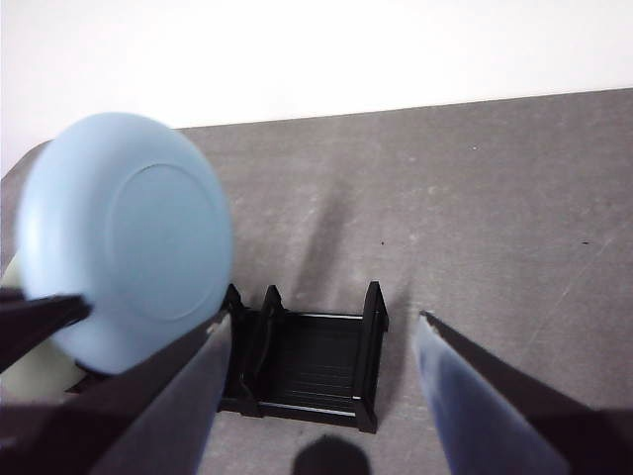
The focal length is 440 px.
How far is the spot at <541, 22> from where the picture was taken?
60.7 cm.
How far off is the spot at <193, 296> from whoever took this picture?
32.5 cm.
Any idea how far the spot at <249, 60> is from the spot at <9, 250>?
49.6 cm.
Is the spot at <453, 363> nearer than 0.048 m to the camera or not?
No.
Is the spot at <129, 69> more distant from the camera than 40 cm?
Yes.
